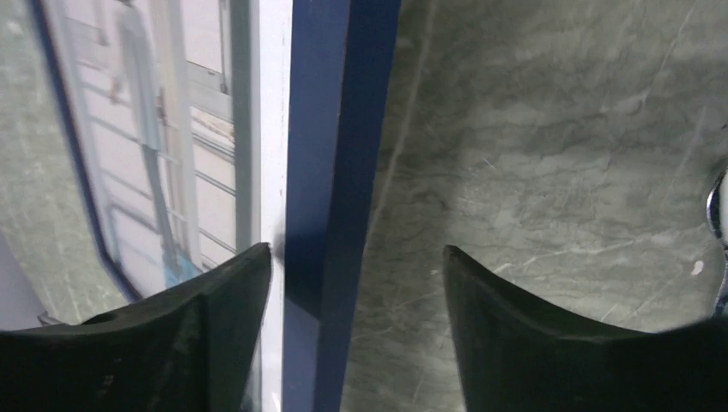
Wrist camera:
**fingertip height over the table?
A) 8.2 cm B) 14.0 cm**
A) 8.2 cm

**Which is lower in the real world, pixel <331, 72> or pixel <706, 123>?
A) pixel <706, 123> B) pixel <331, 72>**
A) pixel <706, 123>

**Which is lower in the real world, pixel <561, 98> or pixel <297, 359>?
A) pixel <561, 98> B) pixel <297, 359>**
A) pixel <561, 98>

